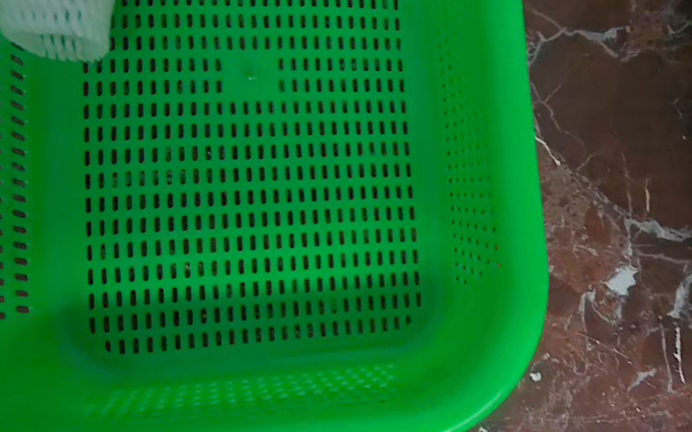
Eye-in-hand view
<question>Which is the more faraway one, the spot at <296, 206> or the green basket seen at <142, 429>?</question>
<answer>the spot at <296, 206></answer>
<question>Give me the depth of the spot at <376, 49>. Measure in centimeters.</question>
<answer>34.2 cm</answer>
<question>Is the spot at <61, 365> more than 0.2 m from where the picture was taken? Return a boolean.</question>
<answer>true</answer>
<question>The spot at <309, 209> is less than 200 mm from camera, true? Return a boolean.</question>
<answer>false</answer>
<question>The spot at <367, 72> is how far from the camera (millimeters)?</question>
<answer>339 mm</answer>
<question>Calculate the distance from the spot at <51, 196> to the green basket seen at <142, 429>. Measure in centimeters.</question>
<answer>15.0 cm</answer>
